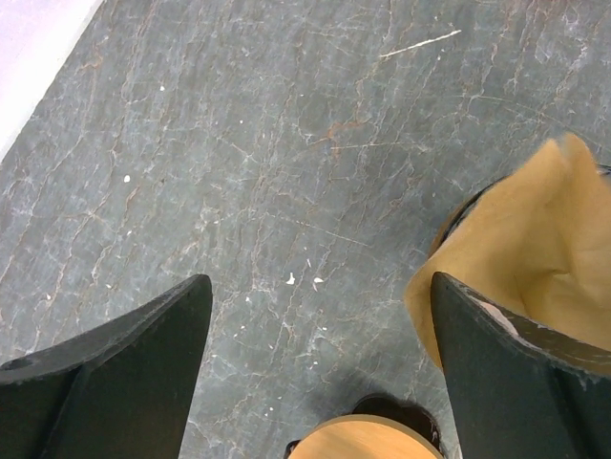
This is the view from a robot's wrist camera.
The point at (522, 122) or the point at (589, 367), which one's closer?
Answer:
point at (589, 367)
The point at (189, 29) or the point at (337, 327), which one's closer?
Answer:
point at (337, 327)
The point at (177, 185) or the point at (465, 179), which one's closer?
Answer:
point at (465, 179)
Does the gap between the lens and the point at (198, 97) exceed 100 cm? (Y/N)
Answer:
N
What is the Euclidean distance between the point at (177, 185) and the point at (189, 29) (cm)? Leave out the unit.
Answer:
15.6
